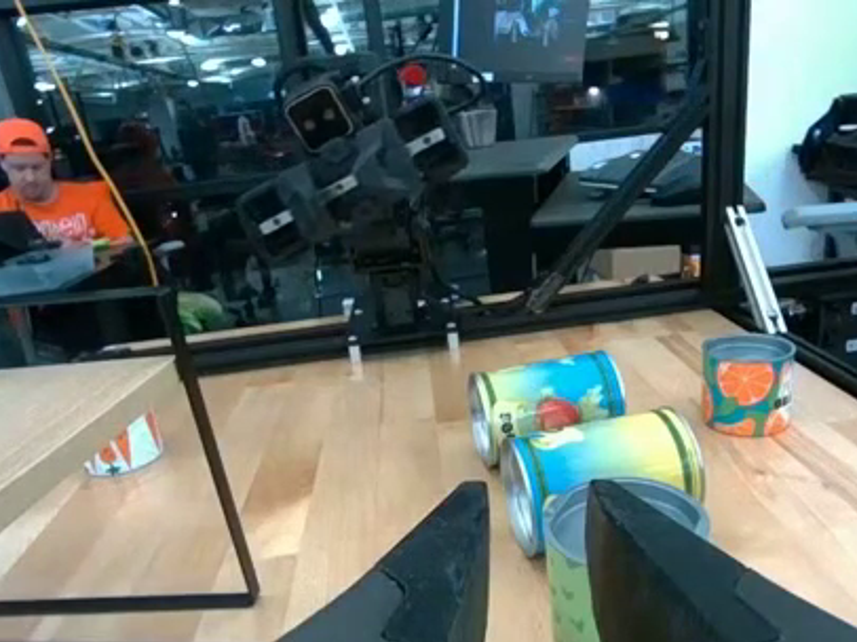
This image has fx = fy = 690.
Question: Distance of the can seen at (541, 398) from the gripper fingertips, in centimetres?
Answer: Distance is 35.8 centimetres.

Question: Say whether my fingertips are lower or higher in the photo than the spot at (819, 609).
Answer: In the photo, the fingertips appear higher than the spot at (819, 609).

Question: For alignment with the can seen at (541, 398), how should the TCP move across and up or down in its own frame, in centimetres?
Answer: Move the gripper 3.7 centimetres to the right and 11.0 centimetres down.

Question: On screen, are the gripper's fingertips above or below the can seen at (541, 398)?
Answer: The gripper's fingertips appear below the can seen at (541, 398) in the shot.

